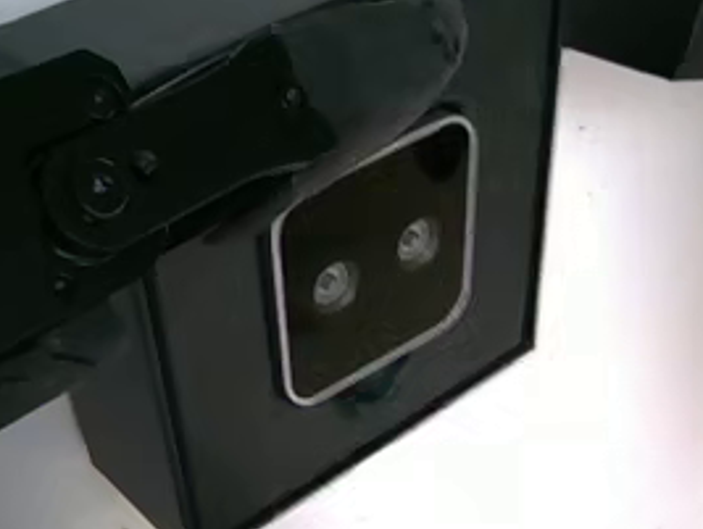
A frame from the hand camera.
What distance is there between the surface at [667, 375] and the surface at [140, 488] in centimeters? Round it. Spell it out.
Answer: twenty-four centimetres
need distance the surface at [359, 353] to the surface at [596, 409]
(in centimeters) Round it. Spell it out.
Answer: nineteen centimetres
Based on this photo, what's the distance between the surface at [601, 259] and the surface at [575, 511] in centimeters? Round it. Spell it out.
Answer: eleven centimetres
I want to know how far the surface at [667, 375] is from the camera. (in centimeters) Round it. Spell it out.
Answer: thirty-seven centimetres
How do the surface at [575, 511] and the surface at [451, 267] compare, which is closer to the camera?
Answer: the surface at [451, 267]
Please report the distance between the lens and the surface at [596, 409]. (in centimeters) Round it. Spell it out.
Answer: thirty-four centimetres
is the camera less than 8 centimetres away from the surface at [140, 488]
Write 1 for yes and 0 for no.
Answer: 0
